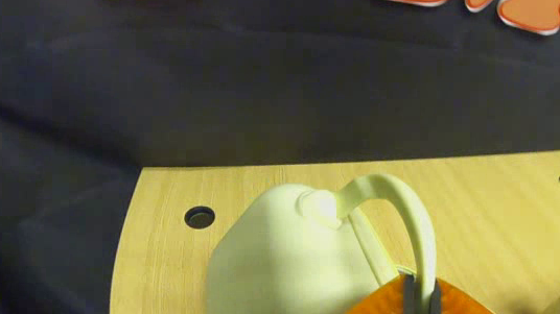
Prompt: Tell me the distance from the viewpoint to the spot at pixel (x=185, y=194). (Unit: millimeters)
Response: about 585 millimeters

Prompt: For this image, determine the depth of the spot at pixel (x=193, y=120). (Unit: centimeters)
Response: about 55.5 centimeters

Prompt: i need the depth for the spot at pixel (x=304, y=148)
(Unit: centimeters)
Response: about 59.8 centimeters

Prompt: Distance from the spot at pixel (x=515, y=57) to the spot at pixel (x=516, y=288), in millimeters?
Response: about 423 millimeters

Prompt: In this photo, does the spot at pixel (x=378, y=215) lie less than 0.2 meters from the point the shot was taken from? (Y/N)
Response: N

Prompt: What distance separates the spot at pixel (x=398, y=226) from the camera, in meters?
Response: about 0.495 meters

